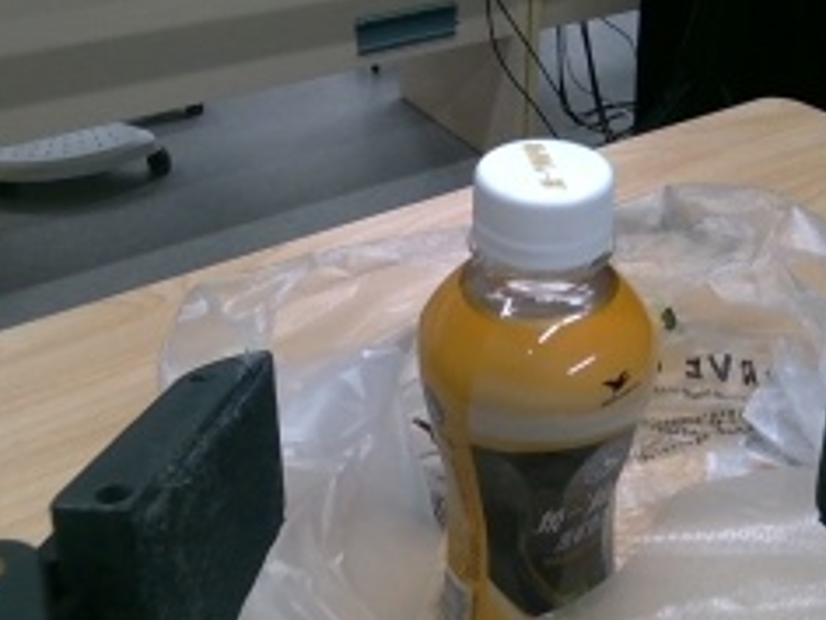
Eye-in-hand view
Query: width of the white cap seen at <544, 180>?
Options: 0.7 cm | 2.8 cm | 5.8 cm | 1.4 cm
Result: 2.8 cm
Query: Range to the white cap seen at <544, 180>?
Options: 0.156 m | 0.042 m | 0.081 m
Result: 0.156 m
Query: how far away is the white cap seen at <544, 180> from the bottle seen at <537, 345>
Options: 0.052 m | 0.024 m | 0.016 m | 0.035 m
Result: 0.035 m
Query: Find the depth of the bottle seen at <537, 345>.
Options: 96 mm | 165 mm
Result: 165 mm
